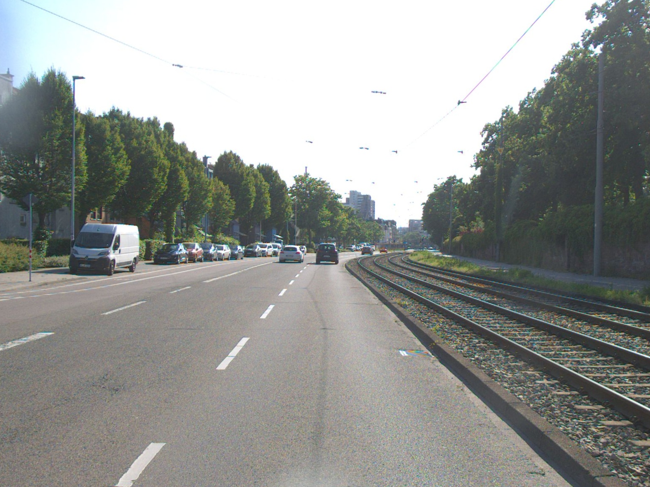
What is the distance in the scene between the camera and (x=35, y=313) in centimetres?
1538

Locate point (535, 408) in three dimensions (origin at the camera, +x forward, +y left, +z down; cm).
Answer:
(616, -191, 143)

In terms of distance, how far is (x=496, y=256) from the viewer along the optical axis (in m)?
59.7

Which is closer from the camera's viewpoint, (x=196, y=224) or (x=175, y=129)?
(x=175, y=129)

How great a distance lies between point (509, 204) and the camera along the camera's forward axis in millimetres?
71914

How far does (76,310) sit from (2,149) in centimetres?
2494

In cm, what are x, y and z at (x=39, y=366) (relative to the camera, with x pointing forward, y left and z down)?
(867, 361, 149)

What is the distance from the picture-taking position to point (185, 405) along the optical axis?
260 inches

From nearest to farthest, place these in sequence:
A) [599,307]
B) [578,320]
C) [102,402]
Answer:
1. [102,402]
2. [578,320]
3. [599,307]

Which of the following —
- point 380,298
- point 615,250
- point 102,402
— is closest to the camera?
point 102,402

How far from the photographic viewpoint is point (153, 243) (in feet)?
185

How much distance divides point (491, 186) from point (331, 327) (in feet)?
205

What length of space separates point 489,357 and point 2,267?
26847 millimetres

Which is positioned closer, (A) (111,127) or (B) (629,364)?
(B) (629,364)

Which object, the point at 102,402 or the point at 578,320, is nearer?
the point at 102,402

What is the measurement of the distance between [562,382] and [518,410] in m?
2.26

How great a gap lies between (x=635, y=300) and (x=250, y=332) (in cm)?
1142

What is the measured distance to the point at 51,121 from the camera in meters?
37.4

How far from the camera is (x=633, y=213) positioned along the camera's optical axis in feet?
93.5

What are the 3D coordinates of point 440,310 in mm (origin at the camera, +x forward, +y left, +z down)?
(17037, -2892, 1615)

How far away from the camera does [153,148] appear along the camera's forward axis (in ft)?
172

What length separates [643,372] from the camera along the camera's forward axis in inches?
357

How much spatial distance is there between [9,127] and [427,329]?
3275cm
